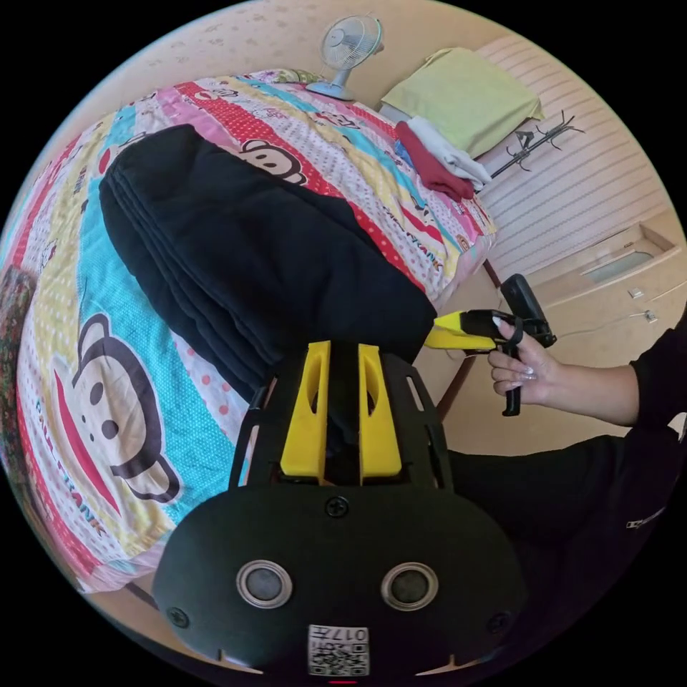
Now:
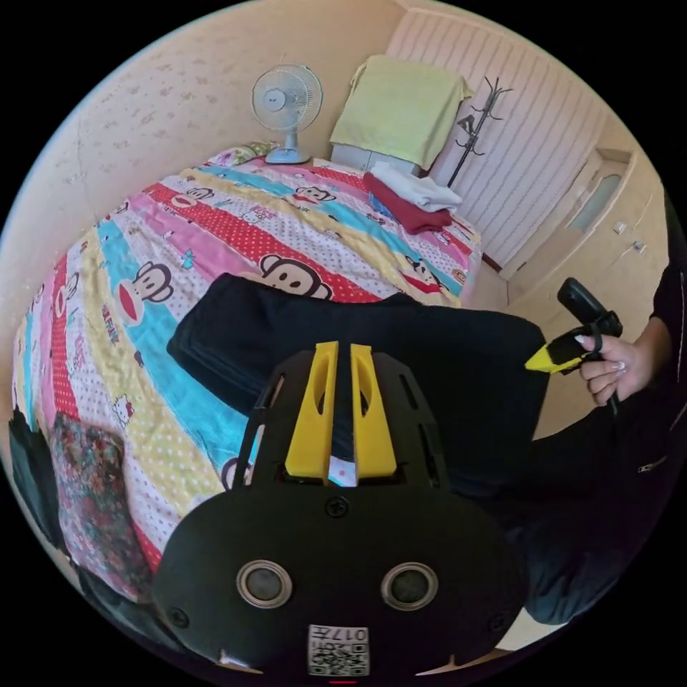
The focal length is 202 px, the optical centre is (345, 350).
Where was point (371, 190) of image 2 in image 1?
[400, 138]
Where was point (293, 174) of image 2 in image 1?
[327, 102]
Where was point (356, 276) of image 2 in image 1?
[345, 183]
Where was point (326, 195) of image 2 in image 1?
[351, 123]
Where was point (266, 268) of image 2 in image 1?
[248, 148]
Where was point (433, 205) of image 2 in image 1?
[459, 169]
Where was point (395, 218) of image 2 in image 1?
[414, 168]
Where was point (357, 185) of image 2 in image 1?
[388, 132]
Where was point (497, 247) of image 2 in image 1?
[506, 263]
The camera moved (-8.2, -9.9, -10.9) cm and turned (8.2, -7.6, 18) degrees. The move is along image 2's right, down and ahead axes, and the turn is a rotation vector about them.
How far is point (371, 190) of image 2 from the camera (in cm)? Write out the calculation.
In image 1: (400, 138)
Lens distortion: too large to triangulate
Depth by eye ≈ 72.0 cm
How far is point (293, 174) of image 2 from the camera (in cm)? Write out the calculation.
In image 1: (327, 102)
Lens distortion: too large to triangulate
Depth by eye ≈ 76.9 cm
